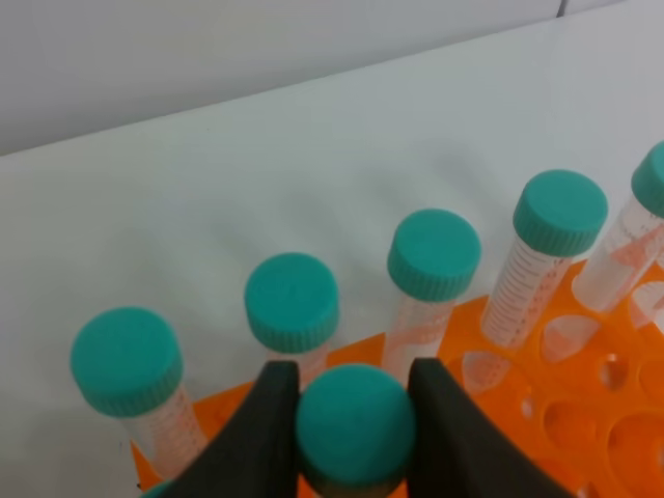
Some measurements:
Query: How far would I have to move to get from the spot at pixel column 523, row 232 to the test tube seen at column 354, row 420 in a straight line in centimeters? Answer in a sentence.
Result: The distance is about 7.1 cm.
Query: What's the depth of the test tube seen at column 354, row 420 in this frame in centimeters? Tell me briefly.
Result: 10.4 cm.
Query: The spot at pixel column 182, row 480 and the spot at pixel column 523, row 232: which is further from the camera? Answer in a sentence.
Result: It would be the spot at pixel column 523, row 232.
